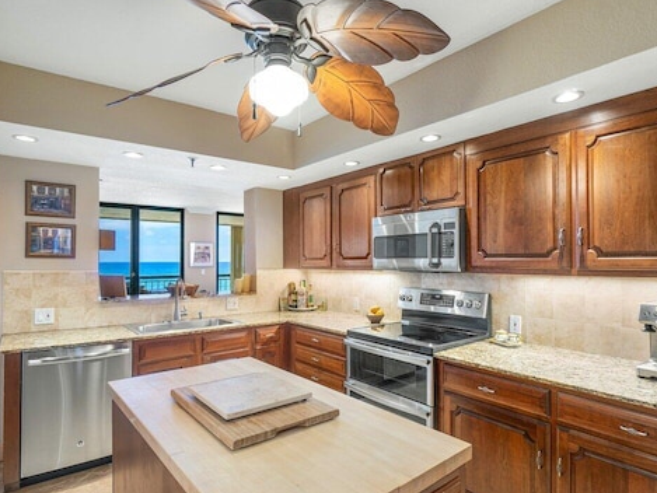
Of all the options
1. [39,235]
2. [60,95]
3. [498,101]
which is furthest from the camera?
[39,235]

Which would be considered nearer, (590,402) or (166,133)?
(590,402)

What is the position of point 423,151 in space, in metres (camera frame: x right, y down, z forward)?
(0.67, -0.66, 2.80)

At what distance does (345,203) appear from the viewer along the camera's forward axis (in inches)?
137

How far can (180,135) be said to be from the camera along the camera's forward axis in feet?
9.29

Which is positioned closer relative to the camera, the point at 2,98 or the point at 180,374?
the point at 180,374

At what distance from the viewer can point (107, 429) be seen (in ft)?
8.86

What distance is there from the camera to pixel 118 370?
9.00 feet

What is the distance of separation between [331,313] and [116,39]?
9.18 ft

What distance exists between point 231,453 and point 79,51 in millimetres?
2205

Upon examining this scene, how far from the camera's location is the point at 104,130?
253cm

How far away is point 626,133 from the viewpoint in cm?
187

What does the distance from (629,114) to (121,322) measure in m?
3.69

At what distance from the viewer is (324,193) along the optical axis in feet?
12.3

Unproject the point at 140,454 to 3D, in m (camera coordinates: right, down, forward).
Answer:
(-0.63, 0.70, 1.30)

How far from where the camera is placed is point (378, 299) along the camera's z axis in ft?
11.6

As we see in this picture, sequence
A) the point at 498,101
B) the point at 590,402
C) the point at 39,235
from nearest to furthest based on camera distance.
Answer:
the point at 590,402
the point at 498,101
the point at 39,235

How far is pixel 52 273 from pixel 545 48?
138 inches

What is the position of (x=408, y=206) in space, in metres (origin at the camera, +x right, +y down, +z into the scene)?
(0.59, -0.29, 2.91)

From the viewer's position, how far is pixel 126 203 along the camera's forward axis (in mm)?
6801

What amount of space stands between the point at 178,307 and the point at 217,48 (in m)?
2.26

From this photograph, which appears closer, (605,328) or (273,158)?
(605,328)

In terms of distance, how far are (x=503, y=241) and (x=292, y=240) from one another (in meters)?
2.31
